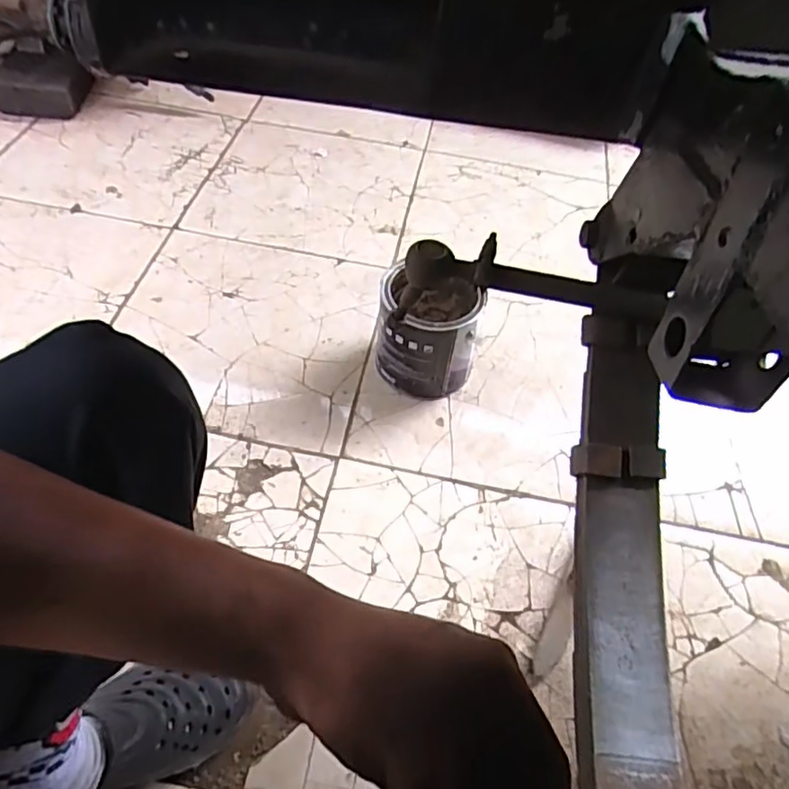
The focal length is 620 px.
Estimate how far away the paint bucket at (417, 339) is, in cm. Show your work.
Edge pixels: (403, 259), (404, 392)
True size ≈ 19.9 cm
Size in pixels = √((404 − 403)² + (392 − 259)²) = 133 px
Depth = focal length × true size / size in pixels = 620 × 19.9 / 133 = 92.8 cm
